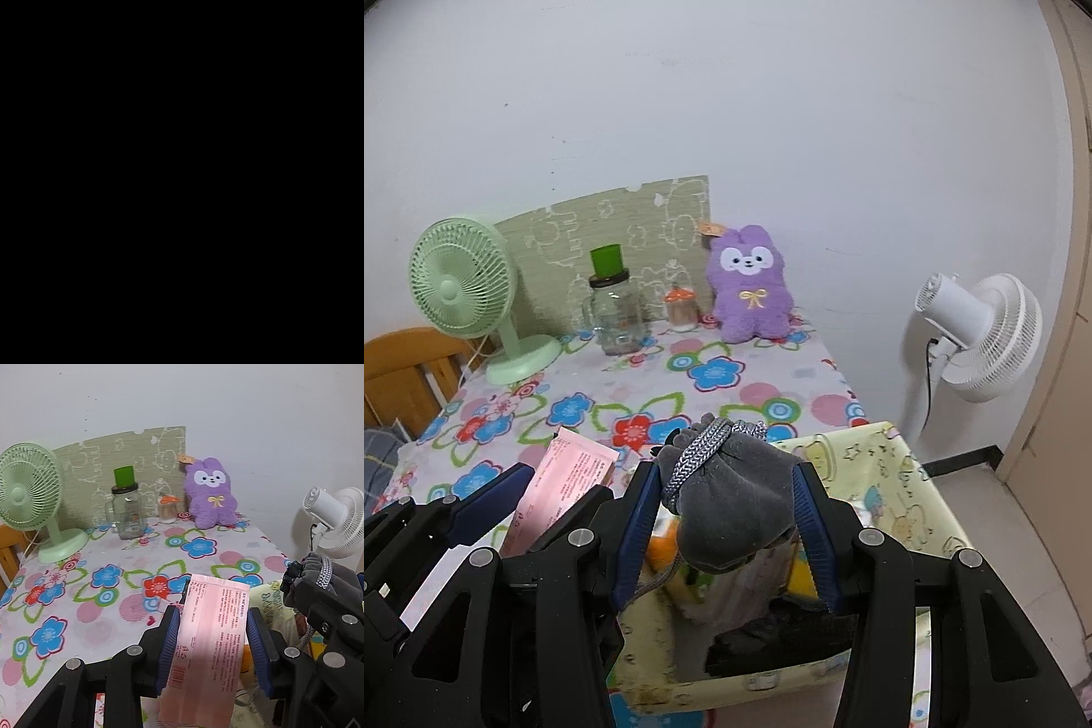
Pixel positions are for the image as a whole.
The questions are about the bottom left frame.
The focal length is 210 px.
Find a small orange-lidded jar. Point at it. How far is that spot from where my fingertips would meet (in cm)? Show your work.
Where the fingertips would meet: at (210, 612), depth ≈ 13.1 cm
Small orange-lidded jar: at (168, 510), depth ≈ 58.0 cm
Forward = object depth − fingertip depth = 58.0 − 13.1 = 44.9 cm
Right of the fingertips ≈ -12.2 cm
Down from the fingertips ≈ -17.0 cm
Straight-line distance = √(forward² + right² + down²) = √(44.9² + (-12.2)² + (-17.0)²) = 49.5 cm
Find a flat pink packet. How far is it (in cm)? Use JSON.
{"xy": [209, 646], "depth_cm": 10.6}
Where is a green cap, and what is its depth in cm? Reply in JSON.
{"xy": [124, 477], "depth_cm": 45.0}
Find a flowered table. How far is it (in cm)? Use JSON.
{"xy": [106, 592], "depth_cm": 35.8}
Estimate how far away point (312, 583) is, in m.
0.106
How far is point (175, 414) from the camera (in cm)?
50.5
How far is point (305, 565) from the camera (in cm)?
12.2
